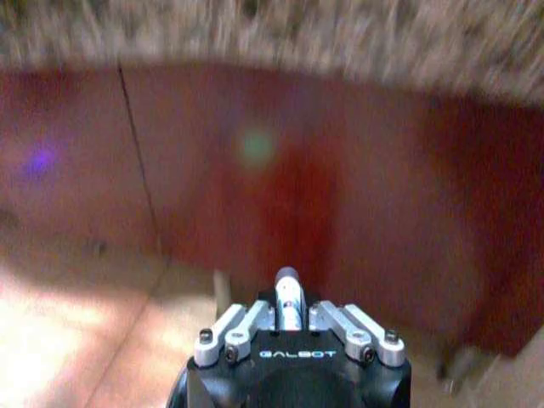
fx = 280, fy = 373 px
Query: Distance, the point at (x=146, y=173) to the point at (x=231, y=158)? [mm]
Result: 185 mm
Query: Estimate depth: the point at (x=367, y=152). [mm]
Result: 385 mm
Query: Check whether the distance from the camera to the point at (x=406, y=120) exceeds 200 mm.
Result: Yes
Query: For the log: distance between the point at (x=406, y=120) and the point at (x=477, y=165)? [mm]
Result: 102 mm
